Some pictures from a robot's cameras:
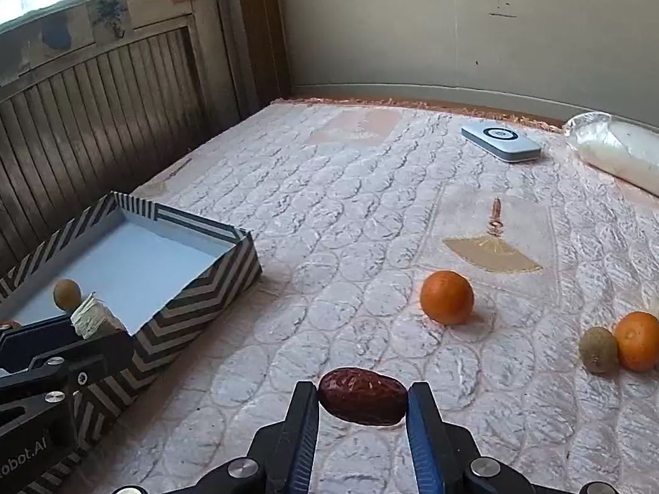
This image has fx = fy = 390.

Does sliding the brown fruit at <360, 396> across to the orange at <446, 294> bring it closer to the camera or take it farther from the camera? Farther
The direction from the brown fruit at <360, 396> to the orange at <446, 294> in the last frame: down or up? Up
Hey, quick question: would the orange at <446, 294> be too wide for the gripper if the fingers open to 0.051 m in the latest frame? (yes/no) No
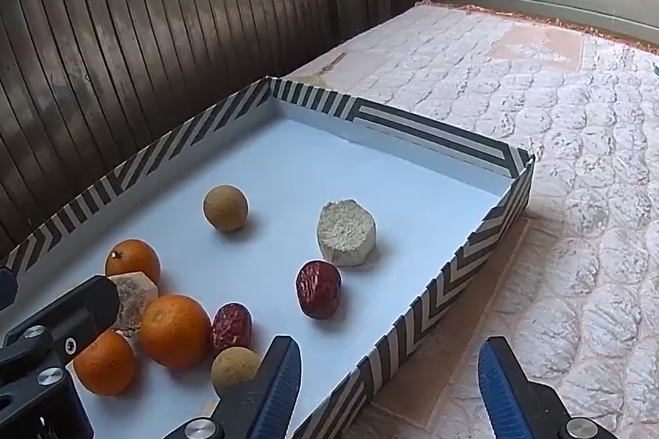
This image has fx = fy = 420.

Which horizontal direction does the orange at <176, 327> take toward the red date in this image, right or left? Right
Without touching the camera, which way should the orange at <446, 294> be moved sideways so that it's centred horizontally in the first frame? Left
